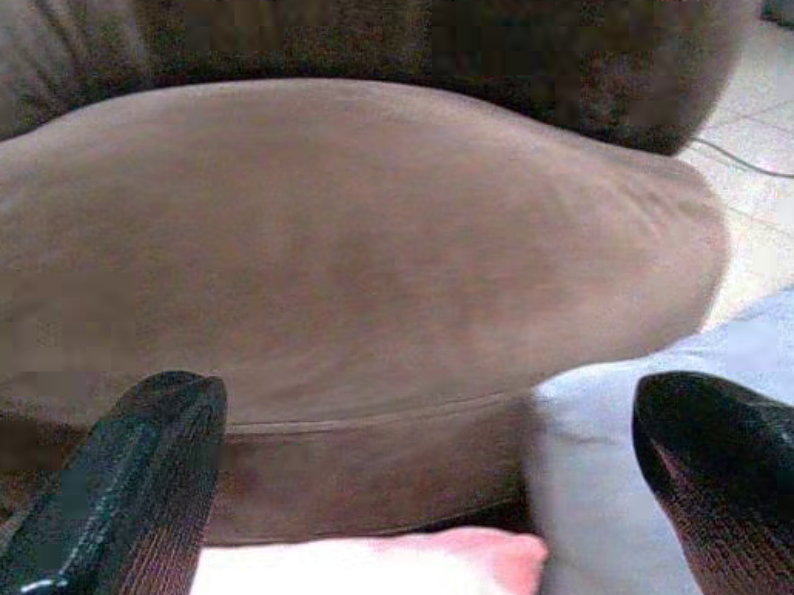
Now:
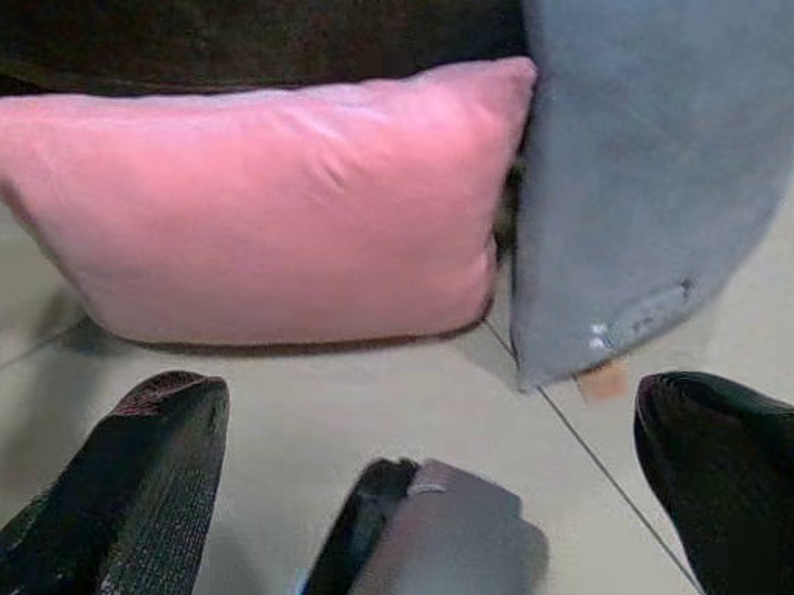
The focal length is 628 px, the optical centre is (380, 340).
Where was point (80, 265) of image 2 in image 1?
out of view
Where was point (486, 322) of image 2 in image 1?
out of view
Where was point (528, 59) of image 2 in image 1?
[539, 539]
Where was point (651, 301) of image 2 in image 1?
out of view
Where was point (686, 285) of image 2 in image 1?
out of view
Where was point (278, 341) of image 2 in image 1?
out of view
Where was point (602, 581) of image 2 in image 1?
out of view
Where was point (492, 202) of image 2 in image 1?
out of view
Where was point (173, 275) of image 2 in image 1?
out of view
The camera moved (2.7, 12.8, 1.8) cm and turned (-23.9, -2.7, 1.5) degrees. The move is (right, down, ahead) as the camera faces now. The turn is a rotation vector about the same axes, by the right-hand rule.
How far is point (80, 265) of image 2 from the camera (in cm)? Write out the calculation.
In image 1: out of view, so can't triangulate
Estimated depth ≈ 45.8 cm
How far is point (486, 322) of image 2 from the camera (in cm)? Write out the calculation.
In image 1: out of view, so can't triangulate
Estimated depth ≈ 60.0 cm
